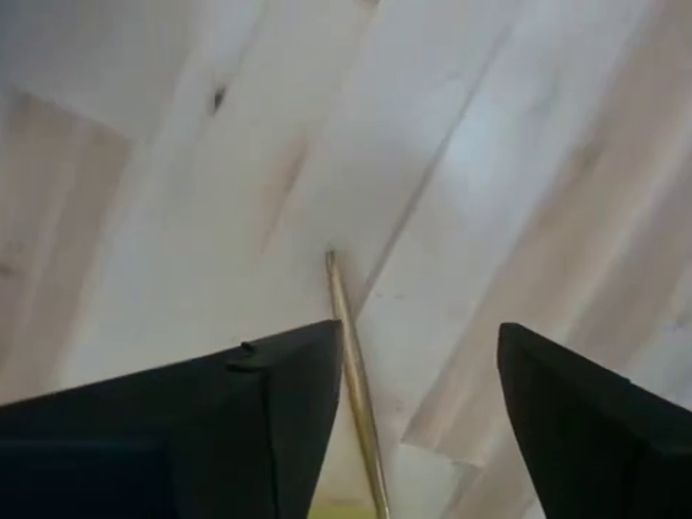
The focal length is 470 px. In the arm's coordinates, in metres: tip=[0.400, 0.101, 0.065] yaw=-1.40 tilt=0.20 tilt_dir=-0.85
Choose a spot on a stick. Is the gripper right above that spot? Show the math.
Stick: at (353, 388)
Going straight down, the gripper lands at: (372, 262)
Gap right in the picture: about -0.006 m
Gap up in the picture: about -0.054 m
Picture right, in the arm's axes = (cos(yaw), sin(yaw)) = (cos(-1.40), sin(-1.40)) = (0.170, -0.985)
Picture up, in the arm's axes = (-sin(yaw), cos(yaw)) = (0.985, 0.170)
Move = gap right * picture right + gap up * picture up = -0.006 * (0.170, -0.985) + (-0.054) * (0.985, 0.170) = (-0.054, -0.003) m
Target = tip + move = (0.400, 0.101) + (-0.054, -0.003) = (0.346, 0.098) m
Length of the move = sqrt((-0.054)^2 + (-0.003)^2) = 0.054 m
Lined up (within 0.02 m)? 0.054 >= 0.02, so no
